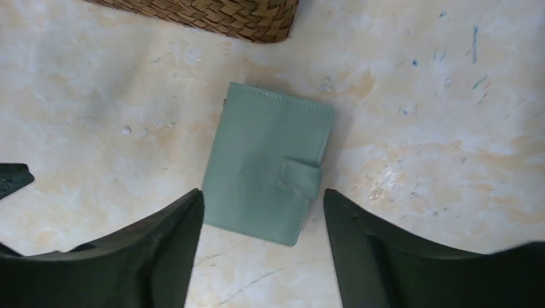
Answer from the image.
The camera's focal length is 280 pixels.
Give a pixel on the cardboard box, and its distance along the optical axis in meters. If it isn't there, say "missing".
missing
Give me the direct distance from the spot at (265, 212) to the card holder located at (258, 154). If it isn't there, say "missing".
0.042 metres
